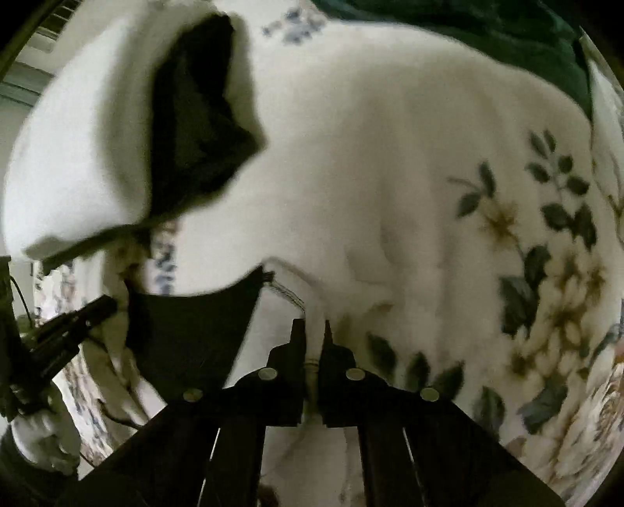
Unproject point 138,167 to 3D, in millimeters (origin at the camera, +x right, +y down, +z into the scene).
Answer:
(-99, -54, 104)

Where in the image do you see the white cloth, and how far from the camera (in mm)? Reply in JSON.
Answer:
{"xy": [371, 175], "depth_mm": 121}

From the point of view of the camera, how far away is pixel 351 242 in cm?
12.2

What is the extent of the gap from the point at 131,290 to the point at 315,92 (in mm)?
216

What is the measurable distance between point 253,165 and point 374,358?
13.3 centimetres

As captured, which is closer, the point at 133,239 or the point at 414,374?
the point at 414,374

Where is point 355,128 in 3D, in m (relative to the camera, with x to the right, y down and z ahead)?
(0.026, -0.079, 0.125)

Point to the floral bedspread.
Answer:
(546,273)

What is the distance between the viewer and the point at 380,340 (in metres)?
0.11

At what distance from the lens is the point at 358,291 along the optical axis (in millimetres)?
118

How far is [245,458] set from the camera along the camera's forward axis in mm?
46

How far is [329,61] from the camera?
0.13 m

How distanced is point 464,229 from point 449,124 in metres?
0.07

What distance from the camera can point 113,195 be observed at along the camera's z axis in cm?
9.2

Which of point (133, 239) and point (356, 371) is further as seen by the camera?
point (133, 239)

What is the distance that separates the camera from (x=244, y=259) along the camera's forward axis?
14.1 centimetres

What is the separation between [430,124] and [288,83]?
104mm

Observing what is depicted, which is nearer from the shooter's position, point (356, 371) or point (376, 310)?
point (356, 371)

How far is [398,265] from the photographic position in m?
0.11

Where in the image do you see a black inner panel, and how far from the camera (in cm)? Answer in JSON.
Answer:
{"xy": [194, 116], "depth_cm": 11.3}
